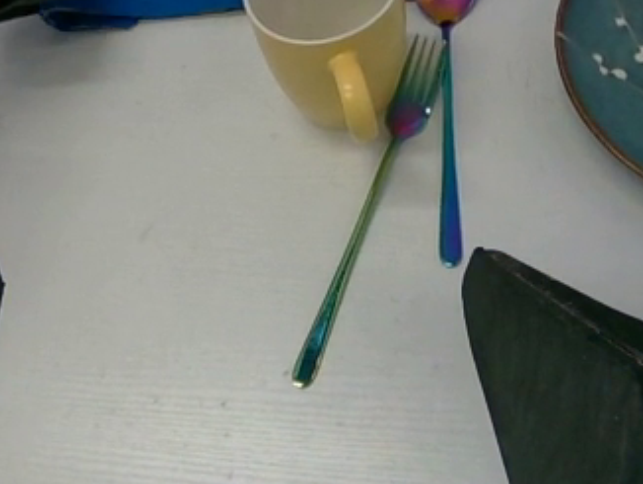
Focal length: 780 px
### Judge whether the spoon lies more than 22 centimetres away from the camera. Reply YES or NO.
YES

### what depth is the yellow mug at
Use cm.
43.3 centimetres

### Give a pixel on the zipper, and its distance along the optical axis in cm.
I can't see the zipper here.

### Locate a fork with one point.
x=361, y=228

